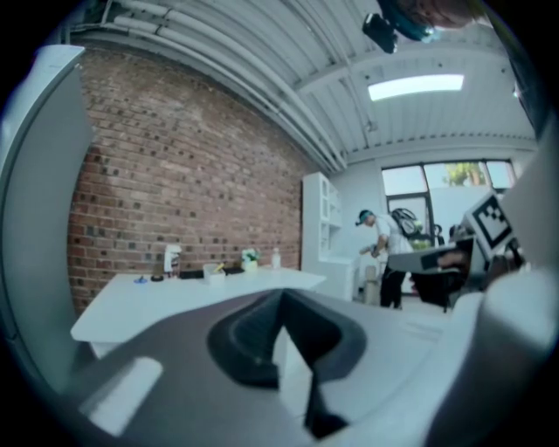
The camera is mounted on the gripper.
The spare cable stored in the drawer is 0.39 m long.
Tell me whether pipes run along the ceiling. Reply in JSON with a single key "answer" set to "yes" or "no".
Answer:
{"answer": "yes"}
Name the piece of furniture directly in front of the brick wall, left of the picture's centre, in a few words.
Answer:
A white table
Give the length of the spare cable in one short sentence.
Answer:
The spare cable is 0.39 m long.
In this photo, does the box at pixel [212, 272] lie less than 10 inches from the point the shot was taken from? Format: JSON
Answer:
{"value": false}
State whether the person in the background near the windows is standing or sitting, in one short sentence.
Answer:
The person is standing.
